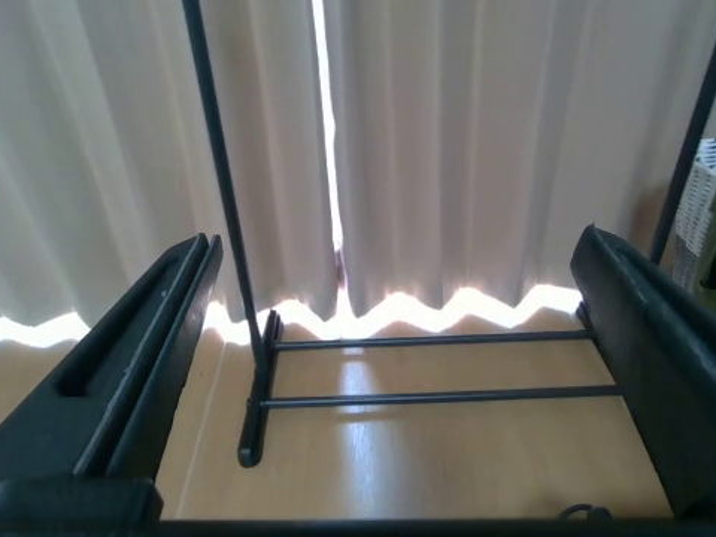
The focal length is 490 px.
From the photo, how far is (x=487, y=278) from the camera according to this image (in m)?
1.139

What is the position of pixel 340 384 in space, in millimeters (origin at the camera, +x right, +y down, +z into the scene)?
(-36, 241, 1019)

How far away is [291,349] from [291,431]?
223 mm

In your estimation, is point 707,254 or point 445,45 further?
point 445,45

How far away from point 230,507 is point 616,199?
0.948m

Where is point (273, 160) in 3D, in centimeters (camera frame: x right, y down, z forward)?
(-17.3, -22.3, 100.5)

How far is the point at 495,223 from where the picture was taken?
1.052 m

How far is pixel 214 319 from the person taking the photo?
46.67 inches

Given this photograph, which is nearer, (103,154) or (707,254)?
(707,254)

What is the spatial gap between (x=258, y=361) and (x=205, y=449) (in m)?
0.195

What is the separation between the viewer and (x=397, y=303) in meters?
1.170

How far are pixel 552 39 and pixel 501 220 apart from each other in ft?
1.178

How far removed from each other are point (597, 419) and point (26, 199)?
1.220 metres

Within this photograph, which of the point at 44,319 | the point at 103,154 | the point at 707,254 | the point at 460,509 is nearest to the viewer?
the point at 707,254

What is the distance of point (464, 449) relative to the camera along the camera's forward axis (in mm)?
879

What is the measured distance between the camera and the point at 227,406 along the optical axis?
0.976 meters

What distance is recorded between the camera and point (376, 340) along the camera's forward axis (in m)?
1.109

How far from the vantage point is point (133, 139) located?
94.0 cm

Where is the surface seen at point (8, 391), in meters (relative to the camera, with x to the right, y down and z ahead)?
(-0.749, 0.264, 1.040)

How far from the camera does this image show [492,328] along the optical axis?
1.126 meters

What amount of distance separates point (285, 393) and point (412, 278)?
38.4 centimetres

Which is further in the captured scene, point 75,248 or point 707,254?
point 75,248

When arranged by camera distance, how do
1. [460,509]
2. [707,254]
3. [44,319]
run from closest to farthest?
[707,254] < [460,509] < [44,319]
